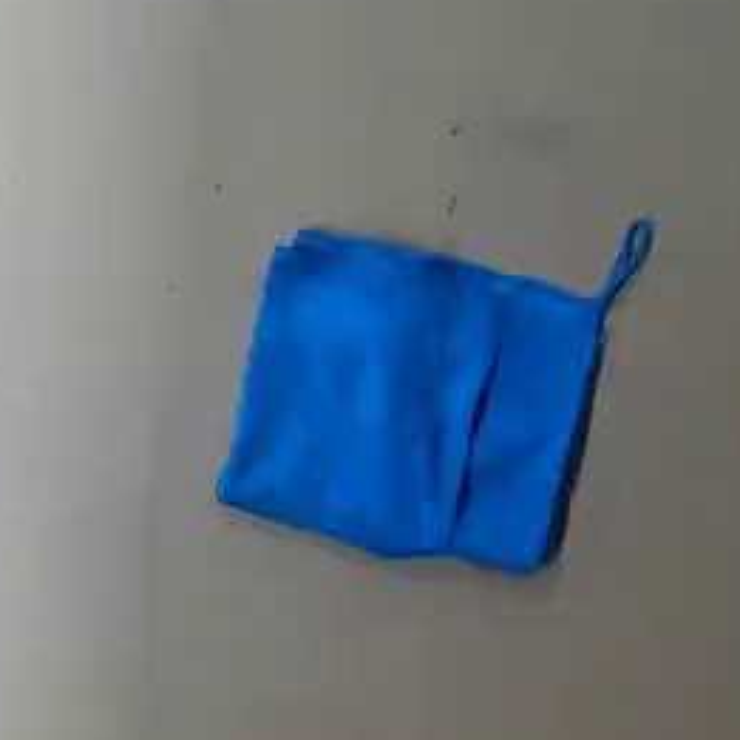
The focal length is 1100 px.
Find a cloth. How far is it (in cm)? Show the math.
Position in the image: (418, 381)
Edges: (257, 327), (588, 405)
Size in the image = √((588 − 257)² + (405 − 327)²) = 340 px
True size ≈ 16.9 cm
Distance = focal length × true size ÷ size in the image = 1100 × 16.9 ÷ 340 = 54.7 cm
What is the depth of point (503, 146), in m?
0.54
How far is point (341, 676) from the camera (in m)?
0.58
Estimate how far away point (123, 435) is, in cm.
56.7
